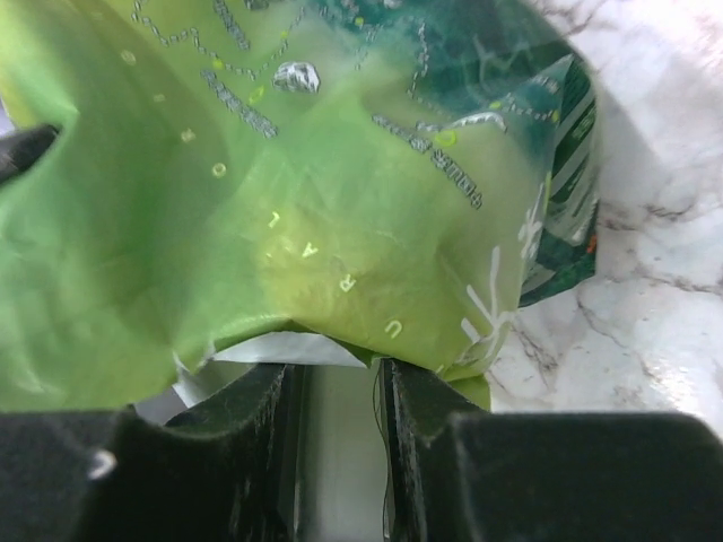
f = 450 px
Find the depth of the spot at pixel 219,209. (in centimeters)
11.8 cm
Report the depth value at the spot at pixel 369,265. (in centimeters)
10.1 cm
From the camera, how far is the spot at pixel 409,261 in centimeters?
10.2 cm
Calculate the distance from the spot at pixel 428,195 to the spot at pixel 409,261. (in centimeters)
1.6 cm
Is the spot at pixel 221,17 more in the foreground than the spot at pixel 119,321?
no
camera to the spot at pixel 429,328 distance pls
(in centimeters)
10.4 cm
